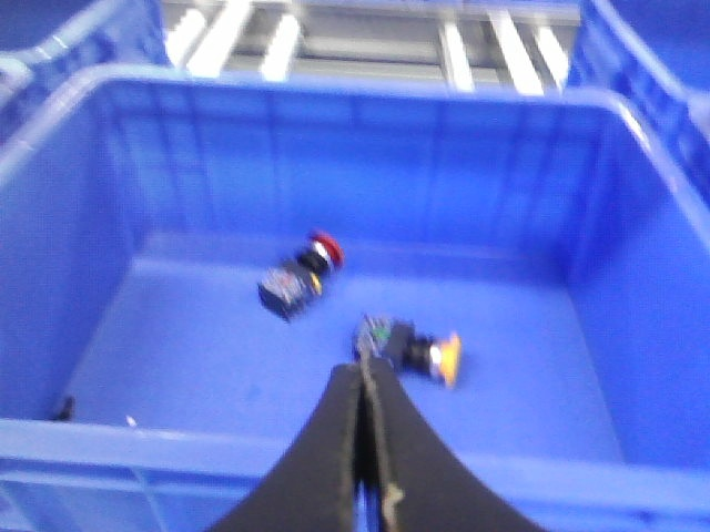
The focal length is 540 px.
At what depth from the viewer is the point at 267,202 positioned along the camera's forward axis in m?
0.507

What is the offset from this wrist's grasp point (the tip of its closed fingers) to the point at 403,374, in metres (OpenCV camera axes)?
(0.037, 0.062, 0.308)

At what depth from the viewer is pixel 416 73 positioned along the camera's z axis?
1.063 meters

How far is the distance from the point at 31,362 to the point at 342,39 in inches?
35.48

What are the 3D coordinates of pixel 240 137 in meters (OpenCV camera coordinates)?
(-0.095, -0.098, 0.465)

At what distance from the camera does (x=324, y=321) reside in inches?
18.22

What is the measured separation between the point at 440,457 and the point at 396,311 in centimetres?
39.8

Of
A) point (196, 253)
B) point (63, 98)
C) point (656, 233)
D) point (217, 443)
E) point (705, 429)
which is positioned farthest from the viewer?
point (196, 253)

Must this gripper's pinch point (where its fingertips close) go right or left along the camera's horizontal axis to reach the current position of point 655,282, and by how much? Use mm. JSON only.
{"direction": "right", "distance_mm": 191}

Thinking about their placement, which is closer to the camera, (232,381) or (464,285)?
(232,381)

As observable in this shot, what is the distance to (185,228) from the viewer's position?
0.534m

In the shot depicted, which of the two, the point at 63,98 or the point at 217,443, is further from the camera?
the point at 63,98

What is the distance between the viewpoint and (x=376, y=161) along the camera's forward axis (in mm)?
471

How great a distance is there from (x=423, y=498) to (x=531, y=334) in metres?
0.419

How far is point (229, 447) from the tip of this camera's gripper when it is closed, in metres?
0.109

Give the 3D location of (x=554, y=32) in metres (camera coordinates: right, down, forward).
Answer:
(0.381, -0.416, 1.038)

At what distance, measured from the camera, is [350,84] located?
1.430 feet

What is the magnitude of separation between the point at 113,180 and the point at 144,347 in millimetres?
144

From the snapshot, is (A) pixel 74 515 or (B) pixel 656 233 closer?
(A) pixel 74 515

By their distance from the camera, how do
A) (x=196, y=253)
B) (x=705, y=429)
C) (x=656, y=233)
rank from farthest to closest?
(x=196, y=253) > (x=656, y=233) > (x=705, y=429)

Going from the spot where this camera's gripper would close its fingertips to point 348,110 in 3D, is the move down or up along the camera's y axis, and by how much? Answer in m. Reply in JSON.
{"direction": "up", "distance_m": 0.148}

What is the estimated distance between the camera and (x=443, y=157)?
0.465 meters

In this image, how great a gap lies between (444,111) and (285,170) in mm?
145

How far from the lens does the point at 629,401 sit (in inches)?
14.74

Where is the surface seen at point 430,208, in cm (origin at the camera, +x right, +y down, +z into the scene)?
(7.3, -4.1, 50.0)

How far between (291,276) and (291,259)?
1.8cm

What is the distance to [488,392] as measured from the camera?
0.414m
